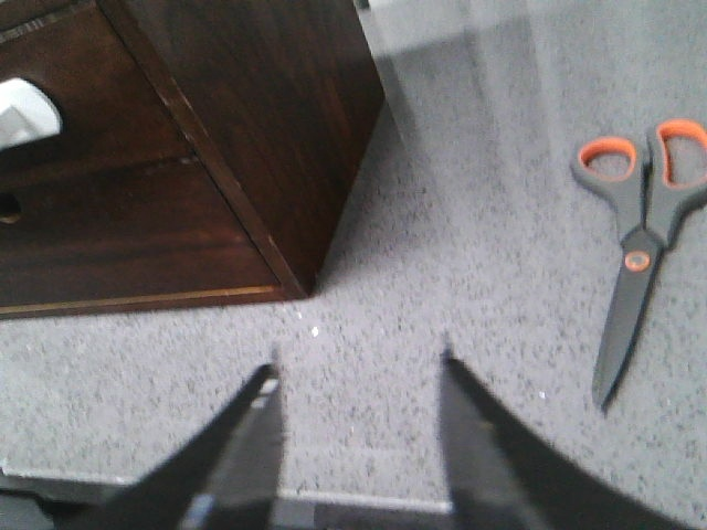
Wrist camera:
how far to the scissors seen at 652,203 from the fingertips
[inches] A rough figure will do. Format: JSON
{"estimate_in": 9}
